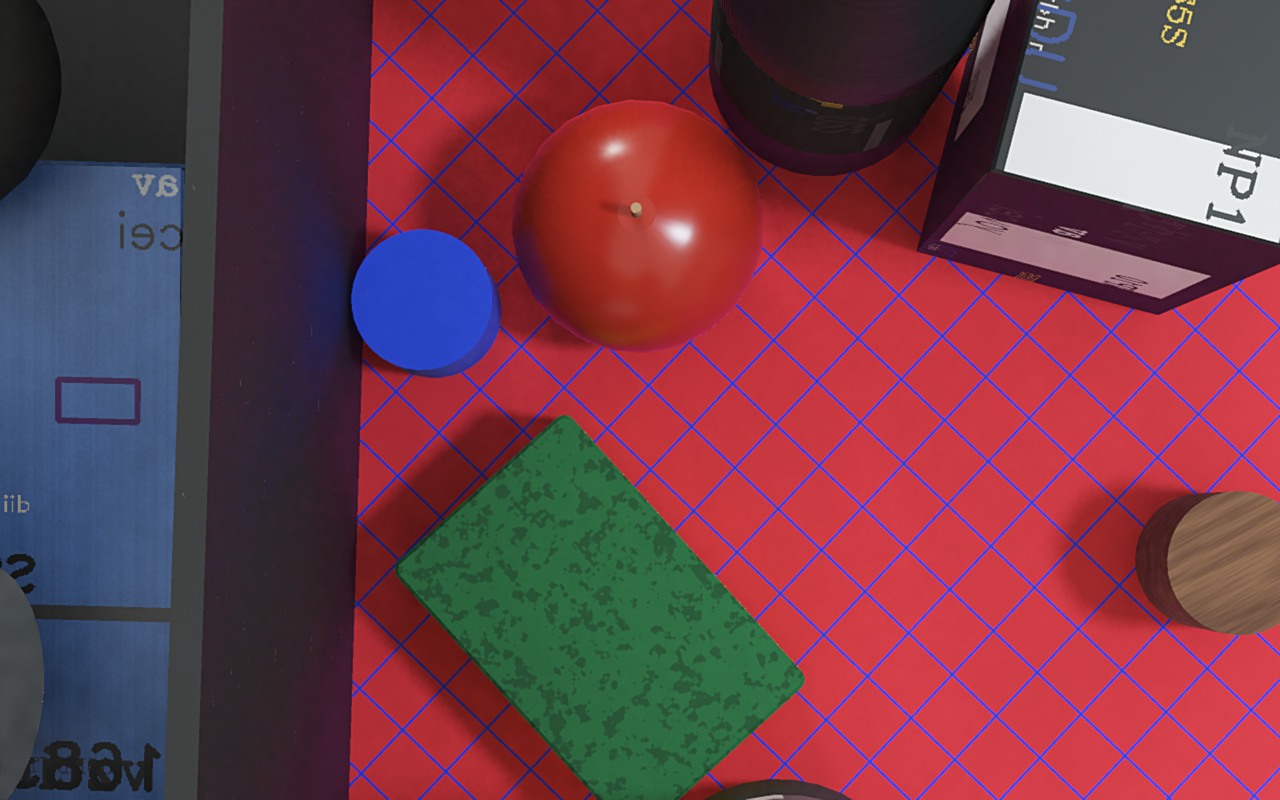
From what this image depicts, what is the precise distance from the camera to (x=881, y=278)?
0.674m

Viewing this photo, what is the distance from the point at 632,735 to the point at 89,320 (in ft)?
0.545

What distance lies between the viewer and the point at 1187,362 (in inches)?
26.45

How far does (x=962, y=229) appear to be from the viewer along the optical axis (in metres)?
0.610

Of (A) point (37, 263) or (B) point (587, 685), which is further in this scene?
(B) point (587, 685)

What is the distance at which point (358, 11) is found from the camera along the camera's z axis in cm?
64.8

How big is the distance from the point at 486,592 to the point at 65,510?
106mm

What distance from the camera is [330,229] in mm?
606

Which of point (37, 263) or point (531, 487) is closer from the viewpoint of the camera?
point (37, 263)

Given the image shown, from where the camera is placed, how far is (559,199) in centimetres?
62.2

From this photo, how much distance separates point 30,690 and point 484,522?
0.414 ft

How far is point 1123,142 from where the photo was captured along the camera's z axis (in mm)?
518

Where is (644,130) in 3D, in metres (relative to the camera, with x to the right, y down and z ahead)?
(0.001, -0.065, 0.624)

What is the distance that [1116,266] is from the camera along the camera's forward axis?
1.981 feet

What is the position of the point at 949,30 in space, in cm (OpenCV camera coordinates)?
(6.3, -7.5, 52.7)

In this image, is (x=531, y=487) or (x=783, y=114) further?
(x=531, y=487)

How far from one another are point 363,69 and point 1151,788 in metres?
0.274
